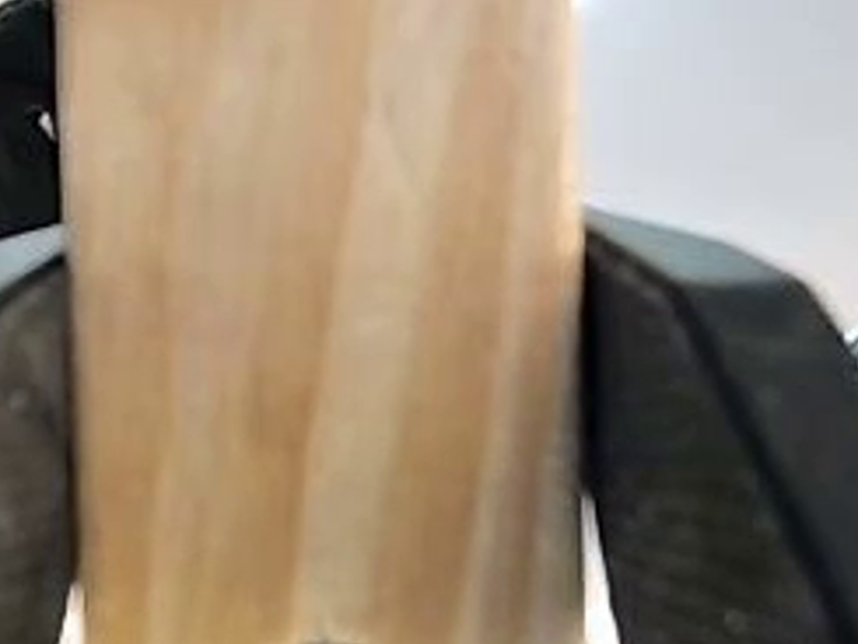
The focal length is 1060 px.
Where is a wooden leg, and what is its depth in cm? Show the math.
Position in the image: (313, 82)
Edges: (67, 163), (571, 157)
Span in the image = √((571 - 67)² + (163 - 157)²) = 504 px
Actual span ≈ 3.9 cm
Depth = focal length · actual span / span in the image = 1060 · 3.9 / 504 = 8.2 cm
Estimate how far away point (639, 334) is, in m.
0.075
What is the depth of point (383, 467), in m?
0.082
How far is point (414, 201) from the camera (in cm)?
8.0
